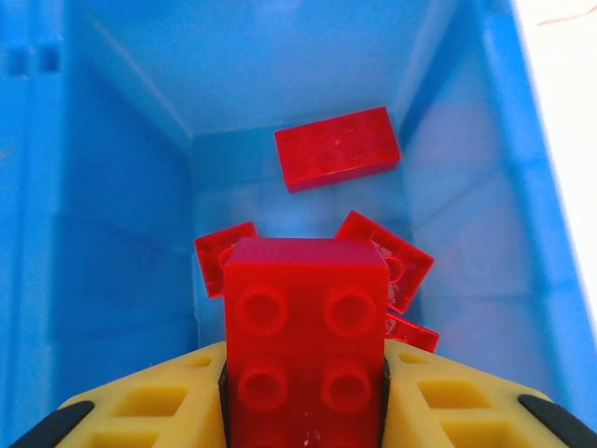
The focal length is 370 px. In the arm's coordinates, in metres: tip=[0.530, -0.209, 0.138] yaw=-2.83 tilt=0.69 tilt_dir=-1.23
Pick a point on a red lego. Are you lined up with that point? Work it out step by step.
Red lego: pixel (303, 345)
Going straight down, the gripper lands at: (305, 360)
Offset right in the image ≈ 0.001 m
Offset up in the image ≈ 0.006 m
Image right, in the arm's axes = (cos(yaw), sin(yaw)) = (cos(-2.83), sin(-2.83)) = (-0.952, -0.307)
Image up, in the arm's axes = (-sin(yaw), cos(yaw)) = (0.307, -0.952)
Move = offset right × image right + offset up × image up = 0.001 × (-0.952, -0.307) + 0.006 × (0.307, -0.952) = (0.001, -0.006) m
Target = tip + move = (0.530, -0.209) + (0.001, -0.006) = (0.531, -0.215) m
Length of the move = √(0.001² + (-0.006)²) = 0.006 m
Lined up (within 0.02 m)? 0.006 < 0.02, so yes
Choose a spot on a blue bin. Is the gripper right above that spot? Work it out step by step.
Blue bin: pixel (121, 233)
Going straight down, the gripper lands at: (305, 360)
Offset right in the image ≈ -0.070 m
Offset up in the image ≈ 0.043 m
Image right, in the arm's axes = (cos(yaw), sin(yaw)) = (cos(-2.83), sin(-2.83)) = (-0.952, -0.307)
Image up, in the arm's axes = (-sin(yaw), cos(yaw)) = (0.307, -0.952)
Move = offset right × image right + offset up × image up = -0.070 × (-0.952, -0.307) + 0.043 × (0.307, -0.952) = (0.080, -0.019) m
Target = tip + move = (0.530, -0.209) + (0.080, -0.019) = (0.610, -0.228) m
Length of the move = √(0.080² + (-0.019)²) = 0.082 m
Lined up (within 0.02 m)? 0.082 ≥ 0.02, so no
